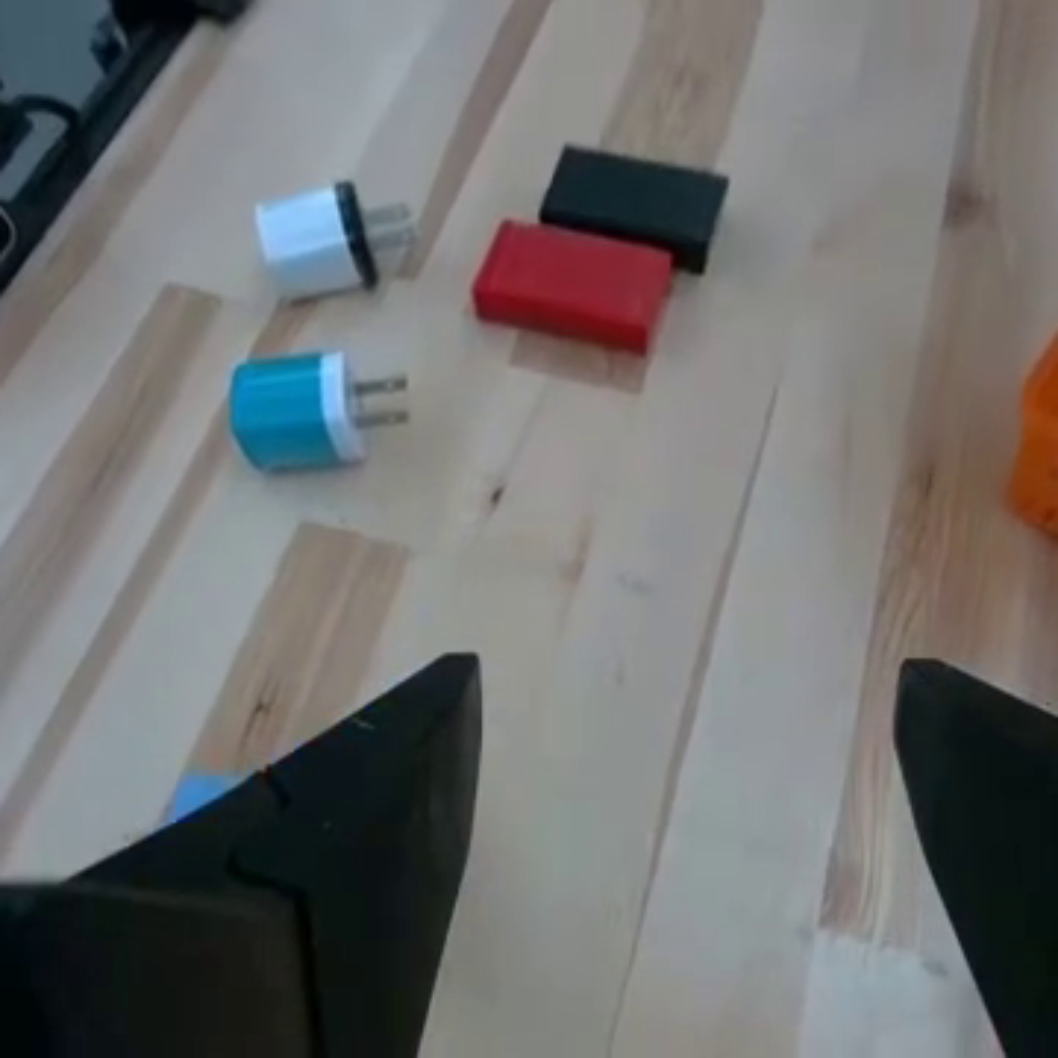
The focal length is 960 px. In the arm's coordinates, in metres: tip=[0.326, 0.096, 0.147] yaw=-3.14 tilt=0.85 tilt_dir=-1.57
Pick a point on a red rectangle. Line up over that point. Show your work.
Red rectangle: pixel (574, 286)
Where the gripper would land: (638, 895)
Offset right in the picture ≈ -0.020 m
Offset up in the picture ≈ 0.190 m
Picture right, in the arm's axes = (cos(yaw), sin(yaw)) = (cos(-3.14), sin(-3.14)) = (-1.000, -0.002)
Picture up, in the arm's axes = (-sin(yaw), cos(yaw)) = (0.002, -1.000)
Move = offset right × picture right + offset up × picture up = -0.020 × (-1.000, -0.002) + 0.190 × (0.002, -1.000) = (0.020, -0.190) m
Target = tip + move = (0.326, 0.096) + (0.020, -0.190) = (0.346, -0.094) m
Distance to move = √(0.020² + (-0.190)²) = 0.191 m
Lined up before moving (within 0.02 m)? 0.191 ≥ 0.02, so no
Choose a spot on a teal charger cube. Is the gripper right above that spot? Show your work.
Teal charger cube: pixel (292, 409)
Where the gripper would land: (638, 895)
Offset right in the picture ≈ -0.103 m
Offset up in the picture ≈ 0.132 m
Picture right, in the arm's axes = (cos(yaw), sin(yaw)) = (cos(-3.14), sin(-3.14)) = (-1.000, -0.002)
Picture up, in the arm's axes = (-sin(yaw), cos(yaw)) = (0.002, -1.000)
Move = offset right × picture right + offset up × picture up = -0.103 × (-1.000, -0.002) + 0.132 × (0.002, -1.000) = (0.103, -0.132) m
Target = tip + move = (0.326, 0.096) + (0.103, -0.132) = (0.429, -0.036) m
Distance to move = √(0.103² + (-0.132)²) = 0.167 m
Lined up (within 0.02 m)? 0.167 ≥ 0.02, so no
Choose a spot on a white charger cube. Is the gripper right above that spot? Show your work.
White charger cube: pixel (310, 239)
Where the gripper would land: (638, 895)
Offset right in the picture ≈ -0.108 m
Offset up in the picture ≈ 0.201 m
Picture right, in the arm's axes = (cos(yaw), sin(yaw)) = (cos(-3.14), sin(-3.14)) = (-1.000, -0.002)
Picture up, in the arm's axes = (-sin(yaw), cos(yaw)) = (0.002, -1.000)
Move = offset right × picture right + offset up × picture up = -0.108 × (-1.000, -0.002) + 0.201 × (0.002, -1.000) = (0.108, -0.201) m
Target = tip + move = (0.326, 0.096) + (0.108, -0.201) = (0.434, -0.105) m
Distance to move = √(0.108² + (-0.201)²) = 0.228 m
Lined up (within 0.02 m)? 0.228 ≥ 0.02, so no
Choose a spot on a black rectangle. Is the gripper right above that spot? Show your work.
Black rectangle: pixel (636, 201)
Where the gripper would land: (638, 895)
Offset right in the picture ≈ 0.001 m
Offset up in the picture ≈ 0.230 m
Picture right, in the arm's axes = (cos(yaw), sin(yaw)) = (cos(-3.14), sin(-3.14)) = (-1.000, -0.002)
Picture up, in the arm's axes = (-sin(yaw), cos(yaw)) = (0.002, -1.000)
Move = offset right × picture right + offset up × picture up = 0.001 × (-1.000, -0.002) + 0.230 × (0.002, -1.000) = (-0.001, -0.230) m
Target = tip + move = (0.326, 0.096) + (-0.001, -0.230) = (0.325, -0.134) m
Distance to move = √((-0.001)² + (-0.230)²) = 0.230 m
Lined up (within 0.02 m)? 0.230 ≥ 0.02, so no
